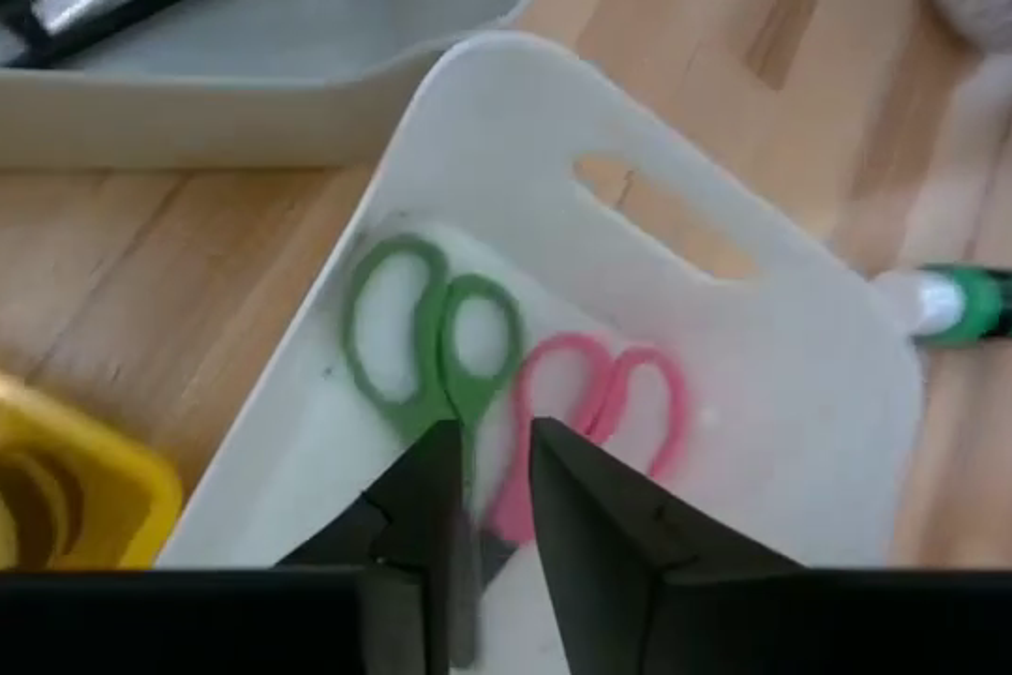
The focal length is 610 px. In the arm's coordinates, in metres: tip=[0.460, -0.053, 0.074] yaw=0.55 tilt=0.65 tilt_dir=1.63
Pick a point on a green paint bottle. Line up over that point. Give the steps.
Green paint bottle: pixel (962, 302)
Going straight down, the gripper lands at: (394, 460)
Gap right in the picture ≈ 0.222 m
Gap up in the picture ≈ 0.061 m
Picture right, in the arm's axes = (cos(yaw), sin(yaw)) = (cos(0.55), sin(0.55)) = (0.853, 0.523)
Picture up, in the arm's axes = (-sin(yaw), cos(yaw)) = (-0.523, 0.853)
Move = gap right * picture right + gap up * picture up = 0.222 * (0.853, 0.523) + 0.061 * (-0.523, 0.853) = (0.157, 0.168) m
New position = tip + move = (0.460, -0.053) + (0.157, 0.168) = (0.617, 0.115) m
Length of the move = sqrt(0.157^2 + 0.168^2) = 0.230 m
Lined up before the move (within 0.02 m)? 0.230 >= 0.02, so no
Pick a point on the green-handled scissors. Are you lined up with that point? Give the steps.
Green-handled scissors: pixel (454, 394)
Going straight down, the gripper lands at: (394, 460)
Gap right in the picture ≈ 0.016 m
Gap up in the picture ≈ 0.020 m
Picture right, in the arm's axes = (cos(yaw), sin(yaw)) = (cos(0.55), sin(0.55)) = (0.853, 0.523)
Picture up, in the arm's axes = (-sin(yaw), cos(yaw)) = (-0.523, 0.853)
Move = gap right * picture right + gap up * picture up = 0.016 * (0.853, 0.523) + 0.020 * (-0.523, 0.853) = (0.003, 0.025) m
New position = tip + move = (0.460, -0.053) + (0.003, 0.025) = (0.463, -0.028) m
Length of the move = sqrt(0.003^2 + 0.025^2) = 0.025 m
Lined up (within 0.02 m)? 0.025 >= 0.02, so no
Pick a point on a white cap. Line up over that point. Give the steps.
White cap: pixel (924, 297)
Going straight down, the gripper lands at: (394, 460)
Gap right in the picture ≈ 0.204 m
Gap up in the picture ≈ 0.063 m
Picture right, in the arm's axes = (cos(yaw), sin(yaw)) = (cos(0.55), sin(0.55)) = (0.853, 0.523)
Picture up, in the arm's axes = (-sin(yaw), cos(yaw)) = (-0.523, 0.853)
Move = gap right * picture right + gap up * picture up = 0.204 * (0.853, 0.523) + 0.063 * (-0.523, 0.853) = (0.141, 0.160) m
New position = tip + move = (0.460, -0.053) + (0.141, 0.160) = (0.601, 0.107) m
Length of the move = sqrt(0.141^2 + 0.160^2) = 0.213 m
Lined up before the move (within 0.02 m)? 0.213 >= 0.02, so no
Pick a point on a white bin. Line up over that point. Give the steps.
White bin: pixel (791, 349)
Going straight down, the gripper lands at: (394, 460)
Gap right in the picture ≈ 0.099 m
Gap up in the picture ≈ 0.029 m
Picture right, in the arm's axes = (cos(yaw), sin(yaw)) = (cos(0.55), sin(0.55)) = (0.853, 0.523)
Picture up, in the arm's axes = (-sin(yaw), cos(yaw)) = (-0.523, 0.853)
Move = gap right * picture right + gap up * picture up = 0.099 * (0.853, 0.523) + 0.029 * (-0.523, 0.853) = (0.069, 0.077) m
New position = tip + move = (0.460, -0.053) + (0.069, 0.077) = (0.529, 0.024) m
Length of the move = sqrt(0.069^2 + 0.077^2) = 0.103 m
Lined up before the move (within 0.02 m)? 0.103 >= 0.02, so no
